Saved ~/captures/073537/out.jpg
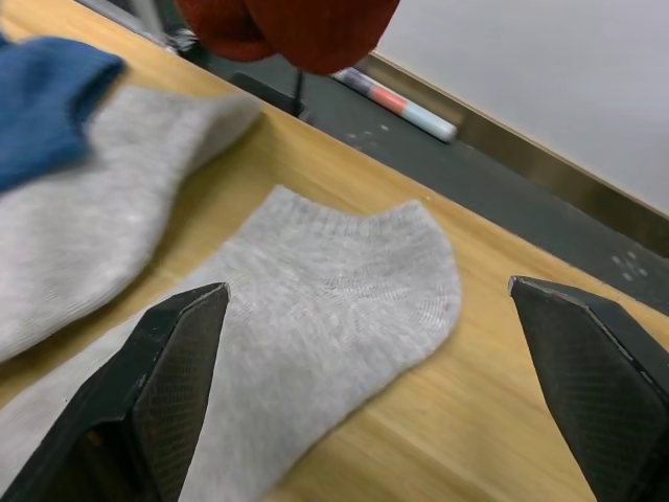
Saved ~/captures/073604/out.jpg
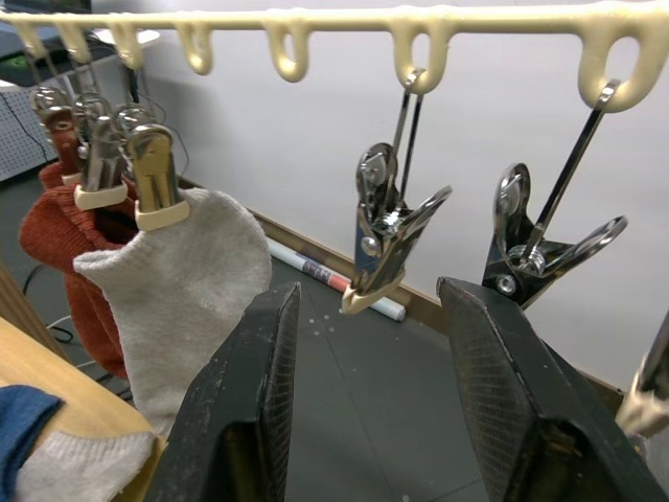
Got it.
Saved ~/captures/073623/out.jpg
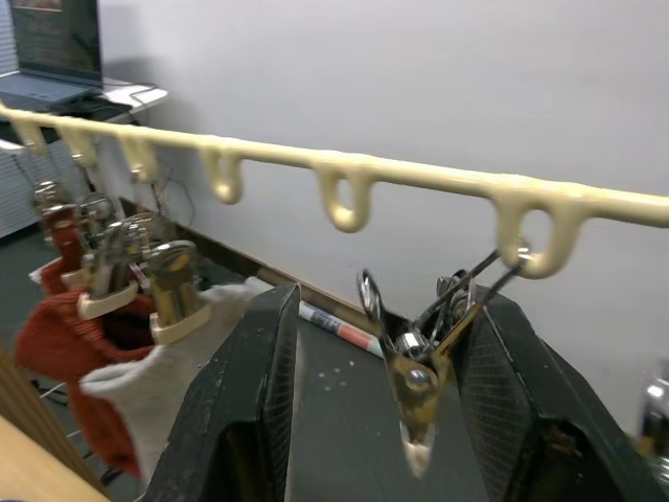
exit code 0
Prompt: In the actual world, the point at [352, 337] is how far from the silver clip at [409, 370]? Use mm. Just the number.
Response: 1056

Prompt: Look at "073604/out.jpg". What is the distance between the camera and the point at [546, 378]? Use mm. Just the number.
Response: 63

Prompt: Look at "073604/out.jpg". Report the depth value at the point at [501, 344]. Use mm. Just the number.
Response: 71

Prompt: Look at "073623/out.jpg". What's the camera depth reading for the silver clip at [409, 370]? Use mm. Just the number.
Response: 83

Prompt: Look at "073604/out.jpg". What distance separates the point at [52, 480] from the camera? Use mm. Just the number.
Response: 259

